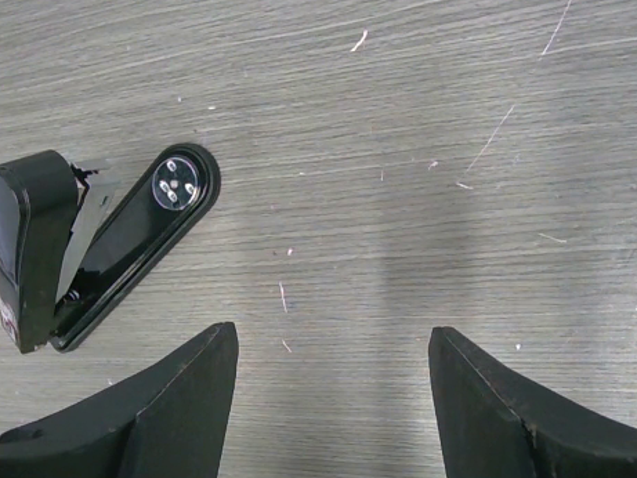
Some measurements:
the stapler at [65, 270] fingertip range	18.6 centimetres
